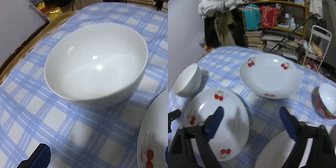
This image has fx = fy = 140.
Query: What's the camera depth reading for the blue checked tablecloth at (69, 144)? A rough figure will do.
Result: roughly 0.18m
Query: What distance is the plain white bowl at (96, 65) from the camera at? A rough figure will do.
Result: roughly 0.24m
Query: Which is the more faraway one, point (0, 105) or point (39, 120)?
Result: point (0, 105)
